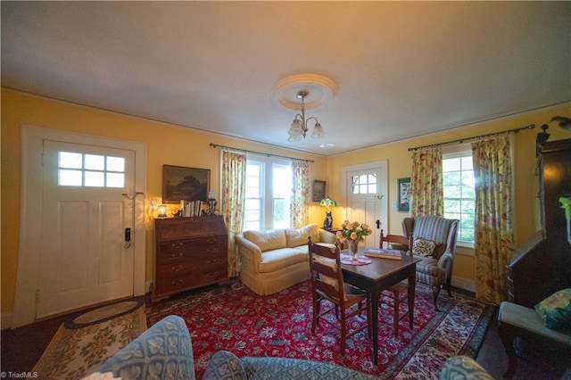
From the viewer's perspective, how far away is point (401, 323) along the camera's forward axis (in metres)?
2.25

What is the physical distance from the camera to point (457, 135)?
3.26 m

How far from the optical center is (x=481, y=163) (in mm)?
2951

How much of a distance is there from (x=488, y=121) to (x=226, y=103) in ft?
12.2

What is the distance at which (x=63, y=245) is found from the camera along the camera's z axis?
2.46 metres

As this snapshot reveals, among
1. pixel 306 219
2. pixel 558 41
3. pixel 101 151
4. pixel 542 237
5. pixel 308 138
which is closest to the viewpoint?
pixel 558 41

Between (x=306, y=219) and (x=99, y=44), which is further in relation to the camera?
(x=306, y=219)

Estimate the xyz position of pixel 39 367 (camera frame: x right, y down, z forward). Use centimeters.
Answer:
(-203, 146, 167)

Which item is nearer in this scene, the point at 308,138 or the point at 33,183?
the point at 33,183

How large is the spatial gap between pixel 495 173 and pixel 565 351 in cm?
228

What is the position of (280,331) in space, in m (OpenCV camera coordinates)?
(-0.05, 1.49, 2.14)

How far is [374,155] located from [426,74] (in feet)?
8.48

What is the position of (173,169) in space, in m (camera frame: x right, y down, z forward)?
(-1.75, -0.33, 3.17)

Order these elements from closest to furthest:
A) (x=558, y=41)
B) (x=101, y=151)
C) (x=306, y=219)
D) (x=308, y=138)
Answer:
(x=558, y=41) < (x=101, y=151) < (x=308, y=138) < (x=306, y=219)

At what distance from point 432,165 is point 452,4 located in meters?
2.75

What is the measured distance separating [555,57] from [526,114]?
1.39 meters

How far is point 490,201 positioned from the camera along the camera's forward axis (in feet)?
9.35

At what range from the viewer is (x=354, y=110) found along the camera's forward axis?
2.66 metres

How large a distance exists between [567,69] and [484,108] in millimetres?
766

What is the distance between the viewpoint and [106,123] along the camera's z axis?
273cm

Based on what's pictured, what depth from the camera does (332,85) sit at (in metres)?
2.02

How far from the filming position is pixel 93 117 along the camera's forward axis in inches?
104

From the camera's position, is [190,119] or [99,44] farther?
[190,119]
